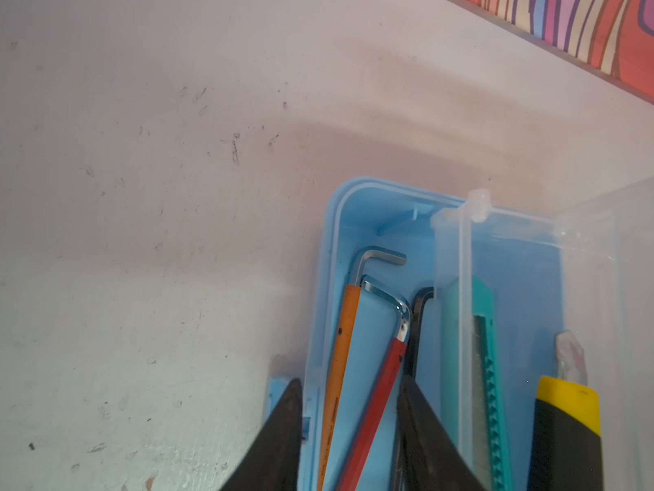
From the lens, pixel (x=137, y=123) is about 0.195 m away.
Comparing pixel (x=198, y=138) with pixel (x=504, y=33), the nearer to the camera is pixel (x=198, y=138).
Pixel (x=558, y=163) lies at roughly 0.272 m from the camera.
